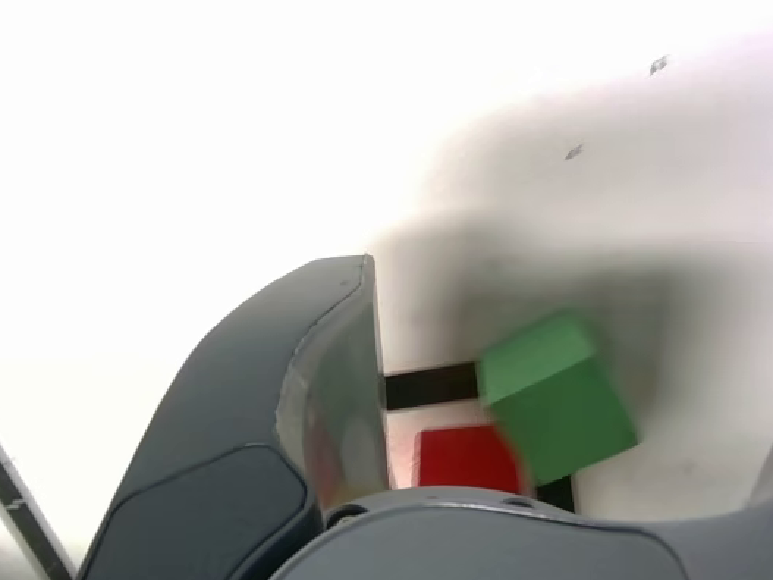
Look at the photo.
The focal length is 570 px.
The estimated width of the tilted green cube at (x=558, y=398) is 1.5 inches.
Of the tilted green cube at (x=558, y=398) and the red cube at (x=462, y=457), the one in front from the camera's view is the tilted green cube.
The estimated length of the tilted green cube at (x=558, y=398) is 2.1 inches.
